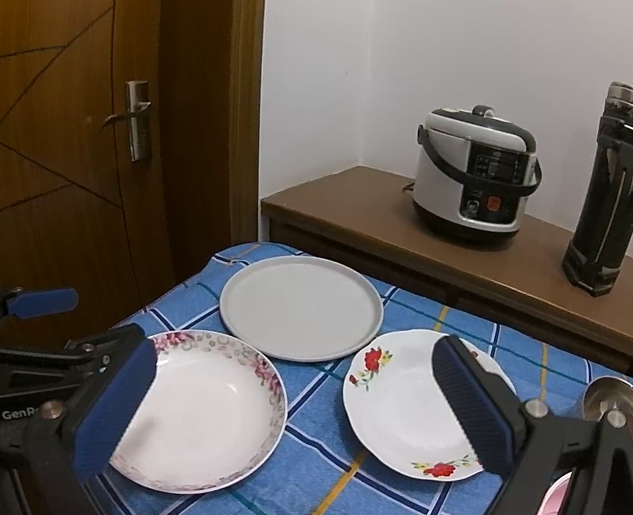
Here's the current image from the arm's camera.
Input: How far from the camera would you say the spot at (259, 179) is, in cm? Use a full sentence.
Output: The camera is separated from the spot at (259, 179) by 58.2 cm.
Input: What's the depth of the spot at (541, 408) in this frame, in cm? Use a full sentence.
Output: The camera sees the spot at (541, 408) at a depth of 6.8 cm.
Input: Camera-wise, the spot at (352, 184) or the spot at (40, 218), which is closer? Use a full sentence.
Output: When the spot at (352, 184) and the spot at (40, 218) are compared by distance to the camera, the closer is the spot at (40, 218).
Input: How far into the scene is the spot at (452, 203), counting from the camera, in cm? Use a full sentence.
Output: The range from the camera to the spot at (452, 203) is 48.4 cm.
